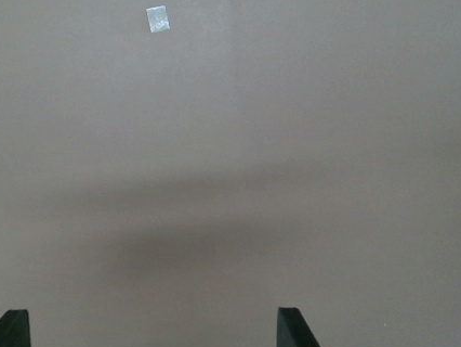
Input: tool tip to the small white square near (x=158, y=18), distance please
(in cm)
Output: 43.0
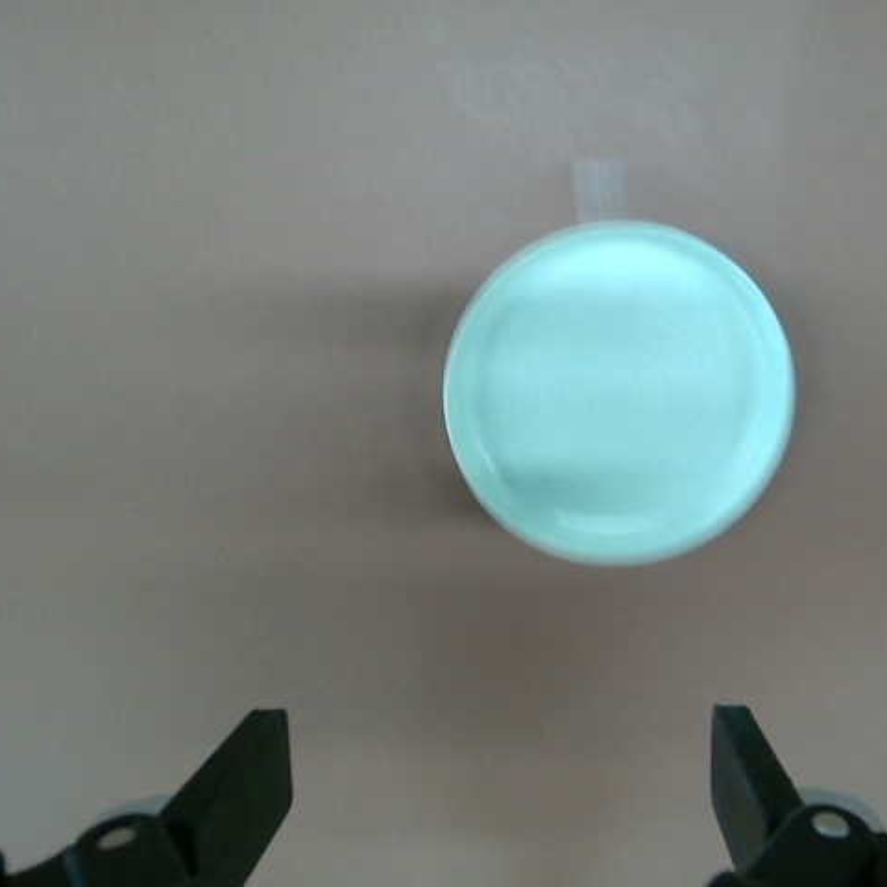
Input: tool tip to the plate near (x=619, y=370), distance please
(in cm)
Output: 26.1
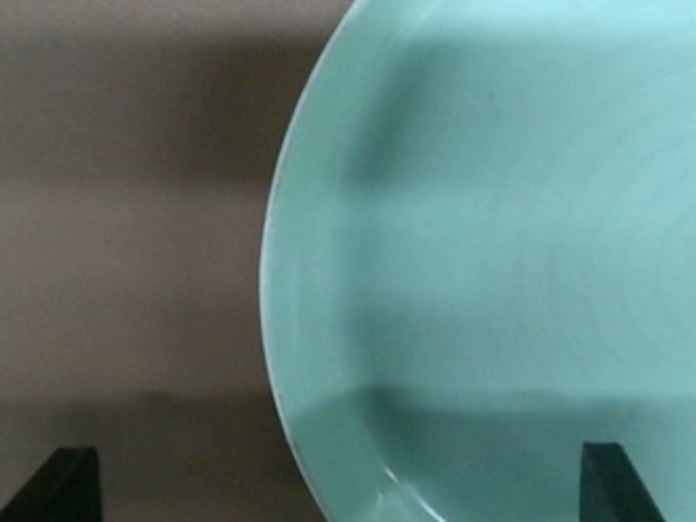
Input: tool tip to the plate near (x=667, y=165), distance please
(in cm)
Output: 8.8
